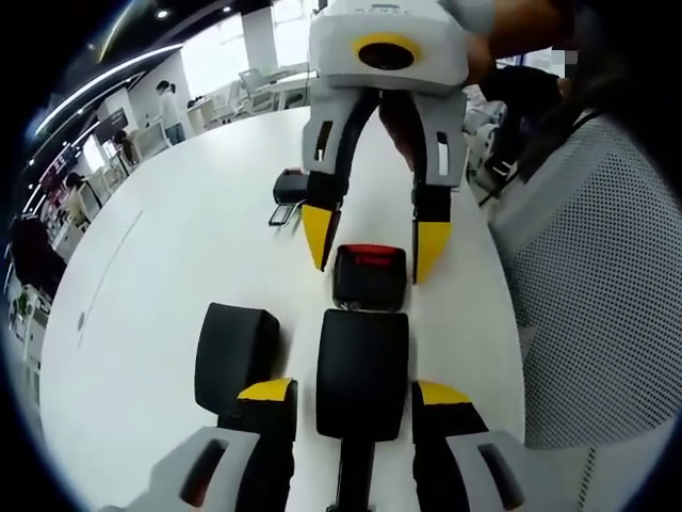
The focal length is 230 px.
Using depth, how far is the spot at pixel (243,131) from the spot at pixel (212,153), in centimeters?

10.3 centimetres

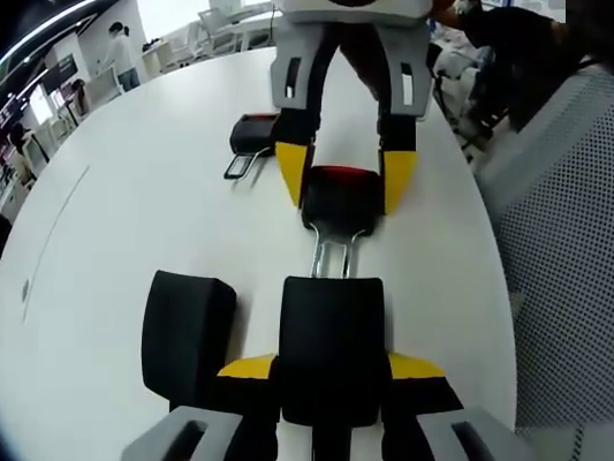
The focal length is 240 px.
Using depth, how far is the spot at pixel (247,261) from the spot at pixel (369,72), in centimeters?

16.6 centimetres

